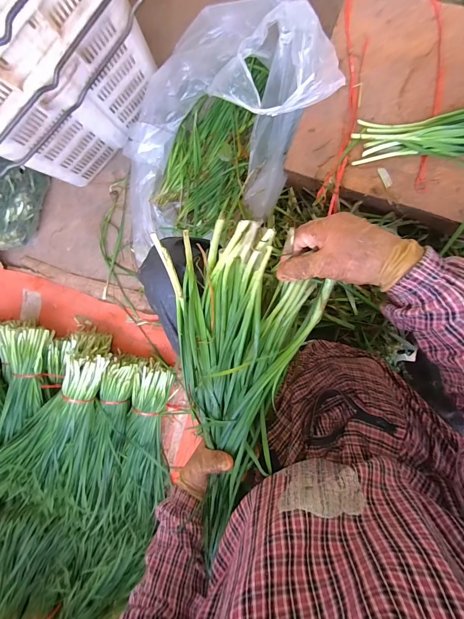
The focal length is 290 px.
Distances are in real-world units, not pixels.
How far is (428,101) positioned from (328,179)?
201 mm

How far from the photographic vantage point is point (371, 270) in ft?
0.966

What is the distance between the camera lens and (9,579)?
33.12 inches

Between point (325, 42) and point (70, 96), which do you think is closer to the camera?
point (325, 42)

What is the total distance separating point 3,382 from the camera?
0.903 metres

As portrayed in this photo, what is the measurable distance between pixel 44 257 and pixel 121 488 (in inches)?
29.14

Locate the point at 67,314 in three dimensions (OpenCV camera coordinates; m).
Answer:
(-0.521, 0.016, 0.918)

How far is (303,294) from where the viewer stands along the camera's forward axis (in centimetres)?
36.4

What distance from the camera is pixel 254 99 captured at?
0.555m

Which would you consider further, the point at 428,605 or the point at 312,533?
the point at 312,533

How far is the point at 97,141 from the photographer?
760mm

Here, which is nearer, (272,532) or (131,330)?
(272,532)

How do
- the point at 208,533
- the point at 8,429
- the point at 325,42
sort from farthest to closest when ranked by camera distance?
the point at 8,429
the point at 325,42
the point at 208,533

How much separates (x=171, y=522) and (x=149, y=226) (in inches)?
26.09

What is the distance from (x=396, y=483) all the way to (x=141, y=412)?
2.292 ft

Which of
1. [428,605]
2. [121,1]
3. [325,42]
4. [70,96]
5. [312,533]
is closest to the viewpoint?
[428,605]

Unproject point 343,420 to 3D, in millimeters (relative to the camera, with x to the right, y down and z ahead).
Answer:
(160, 158, 416)

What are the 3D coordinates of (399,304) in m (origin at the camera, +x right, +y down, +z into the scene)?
(0.178, -0.006, 0.310)

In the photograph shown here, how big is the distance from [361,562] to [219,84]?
2.370ft

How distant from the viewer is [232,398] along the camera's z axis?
384 millimetres

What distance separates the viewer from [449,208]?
0.509 metres

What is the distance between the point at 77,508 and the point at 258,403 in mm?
812

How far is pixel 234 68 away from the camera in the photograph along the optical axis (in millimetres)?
534
